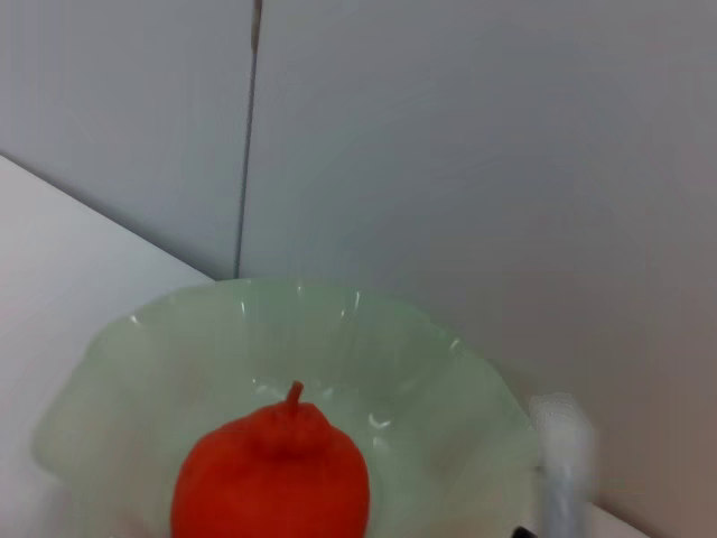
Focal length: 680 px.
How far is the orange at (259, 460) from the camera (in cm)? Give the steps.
True span ≈ 7.4 cm
Edge pixels: (185, 460), (363, 460)
Span in the image = 363 − 185 = 178 px
Depth = focal length × true span ÷ span in the image = 680 × 7.4 ÷ 178 = 28.3 cm
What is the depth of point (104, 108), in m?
0.49
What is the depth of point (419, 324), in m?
0.38
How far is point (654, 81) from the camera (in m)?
0.29
